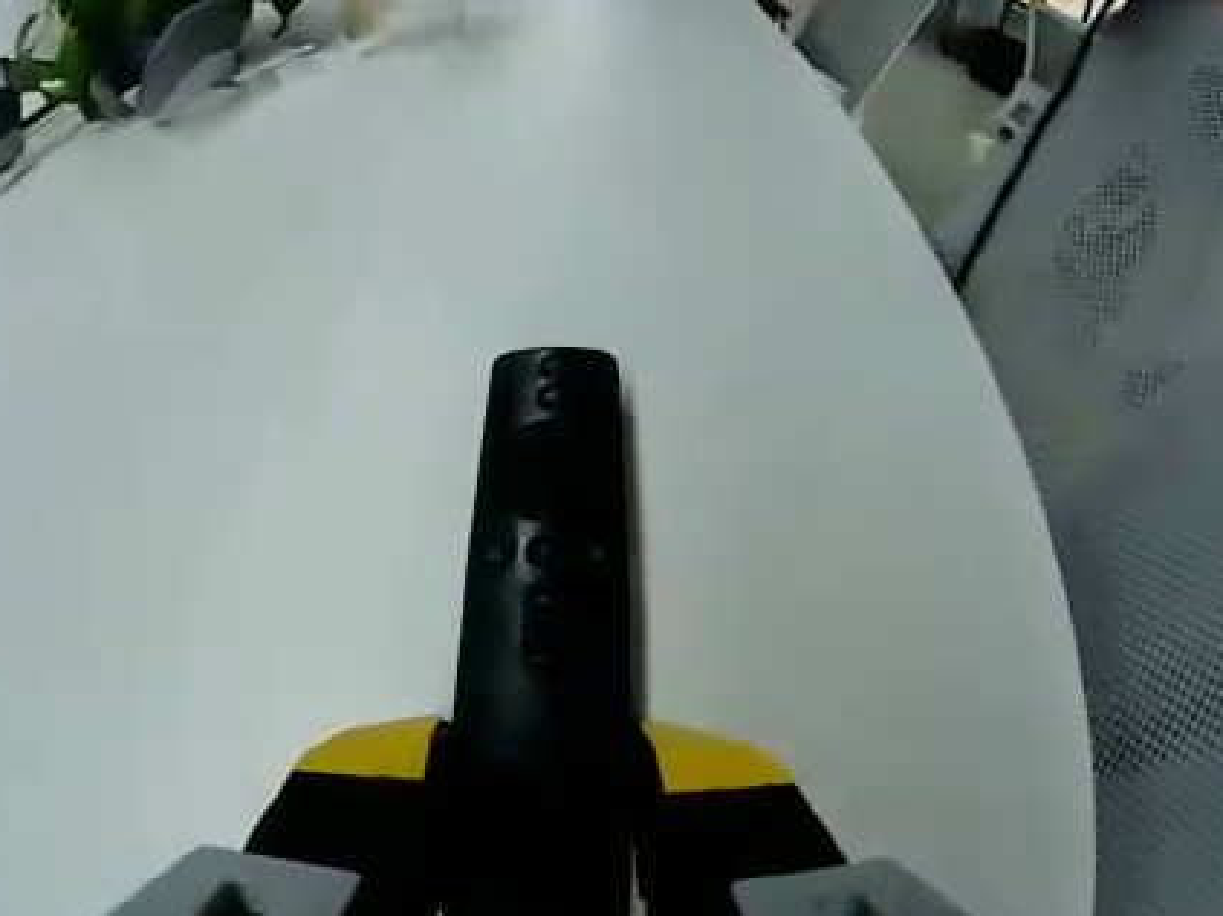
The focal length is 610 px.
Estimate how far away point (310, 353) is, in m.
0.198
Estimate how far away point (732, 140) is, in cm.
30.8
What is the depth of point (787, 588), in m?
0.146
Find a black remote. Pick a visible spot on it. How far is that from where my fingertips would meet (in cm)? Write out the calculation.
Where the fingertips would meet: at (539, 661), depth ≈ 12.4 cm
Black remote: at (539, 746), depth ≈ 10.2 cm
Ahead = object depth - fingertip depth = 10.2 - 12.4 = -2.2 cm
Right of the fingertips ≈ 0.0 cm
Down from the fingertips ≈ 0.9 cm
Distance = sqrt(ahead^2 + right^2 + down^2) = sqrt((-2.2)^2 + 0.0^2 + 0.9^2) = 2.4 cm
